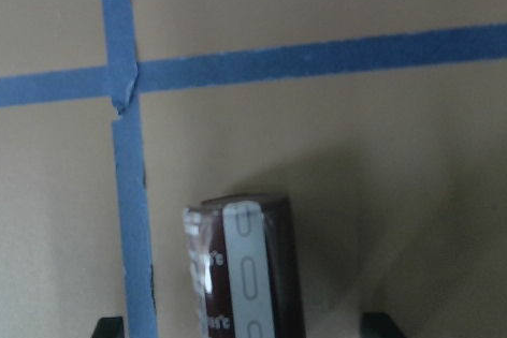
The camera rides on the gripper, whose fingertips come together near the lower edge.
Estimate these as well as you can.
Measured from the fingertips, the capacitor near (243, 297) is 1.6 inches away.
